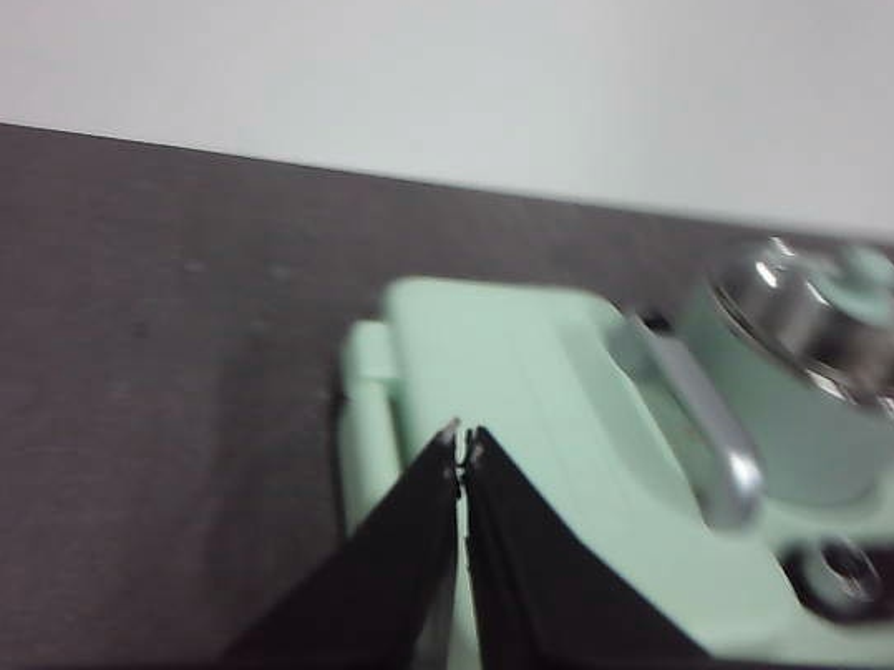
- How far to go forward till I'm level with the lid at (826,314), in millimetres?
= 309
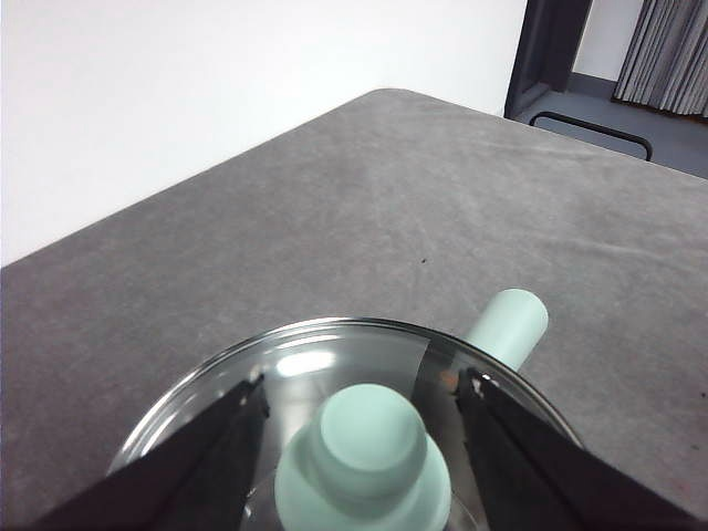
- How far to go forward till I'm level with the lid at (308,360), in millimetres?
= 78
